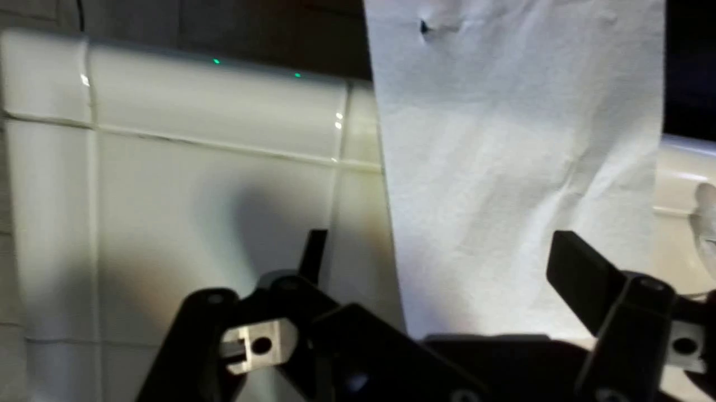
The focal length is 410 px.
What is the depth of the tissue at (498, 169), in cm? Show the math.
Physical size ≈ 18.7 cm
Endpoints: (385, 169), (654, 169)
Apparent size = 654 - 385 = 269 px
Distance = focal length * physical size / apparent size = 410 * 18.7 / 269 = 28.5 cm
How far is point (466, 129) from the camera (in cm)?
26.8
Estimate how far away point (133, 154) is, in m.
0.261
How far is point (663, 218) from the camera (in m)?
0.299
